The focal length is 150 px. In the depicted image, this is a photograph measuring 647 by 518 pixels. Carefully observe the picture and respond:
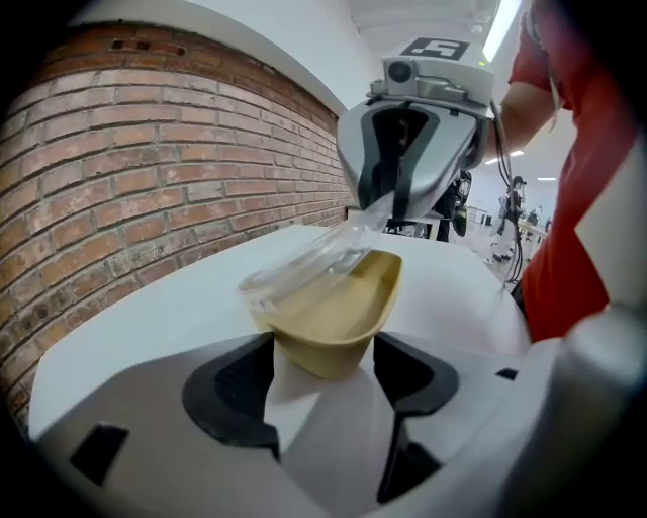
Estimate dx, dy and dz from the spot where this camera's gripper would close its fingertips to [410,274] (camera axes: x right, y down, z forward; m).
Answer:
(0.141, -0.028, 0.132)

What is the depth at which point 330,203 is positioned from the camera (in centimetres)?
108.2

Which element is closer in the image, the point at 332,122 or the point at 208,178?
the point at 208,178

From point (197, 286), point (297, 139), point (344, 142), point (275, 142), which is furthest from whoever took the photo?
point (297, 139)

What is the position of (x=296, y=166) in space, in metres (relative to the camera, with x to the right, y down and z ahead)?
(-0.139, -0.471, 0.691)

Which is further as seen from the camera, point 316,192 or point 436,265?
point 316,192

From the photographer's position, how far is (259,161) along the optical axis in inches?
19.76

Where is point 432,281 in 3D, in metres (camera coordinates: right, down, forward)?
(0.175, 0.035, 0.217)

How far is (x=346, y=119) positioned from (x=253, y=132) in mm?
577

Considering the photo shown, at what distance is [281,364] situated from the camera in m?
0.12

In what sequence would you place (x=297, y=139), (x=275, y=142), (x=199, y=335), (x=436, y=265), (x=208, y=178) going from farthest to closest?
1. (x=297, y=139)
2. (x=275, y=142)
3. (x=208, y=178)
4. (x=436, y=265)
5. (x=199, y=335)

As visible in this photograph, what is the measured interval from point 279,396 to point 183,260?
17.92 inches

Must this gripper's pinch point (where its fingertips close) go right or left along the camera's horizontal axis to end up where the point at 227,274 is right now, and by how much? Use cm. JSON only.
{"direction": "left", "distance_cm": 18.5}

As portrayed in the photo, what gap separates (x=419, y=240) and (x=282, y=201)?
57.5cm

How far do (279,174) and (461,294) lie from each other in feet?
2.39

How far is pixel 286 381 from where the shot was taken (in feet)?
0.34

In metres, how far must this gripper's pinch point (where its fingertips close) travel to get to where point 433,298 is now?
0.16

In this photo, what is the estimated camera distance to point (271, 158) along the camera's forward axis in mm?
548

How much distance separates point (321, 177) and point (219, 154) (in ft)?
2.19

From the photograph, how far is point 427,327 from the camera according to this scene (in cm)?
13.8

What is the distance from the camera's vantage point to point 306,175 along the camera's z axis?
2.551 feet

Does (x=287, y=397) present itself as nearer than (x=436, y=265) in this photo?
Yes

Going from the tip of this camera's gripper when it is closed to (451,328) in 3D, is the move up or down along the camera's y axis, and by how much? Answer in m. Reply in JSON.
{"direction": "down", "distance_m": 0.021}

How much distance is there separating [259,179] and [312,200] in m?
0.40

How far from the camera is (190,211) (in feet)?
1.11

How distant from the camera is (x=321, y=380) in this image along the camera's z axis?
10.3cm

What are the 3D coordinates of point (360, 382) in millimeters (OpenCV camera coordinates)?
(28, 96, 98)
